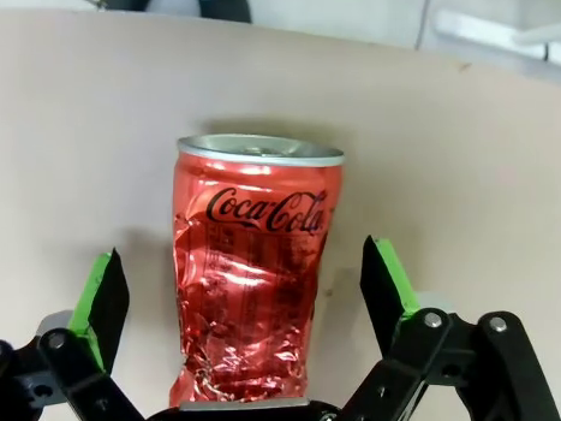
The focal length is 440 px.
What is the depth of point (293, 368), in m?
0.123
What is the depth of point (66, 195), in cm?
16.0
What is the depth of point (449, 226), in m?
0.151
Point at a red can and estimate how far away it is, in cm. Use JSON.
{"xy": [256, 197], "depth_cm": 10.9}
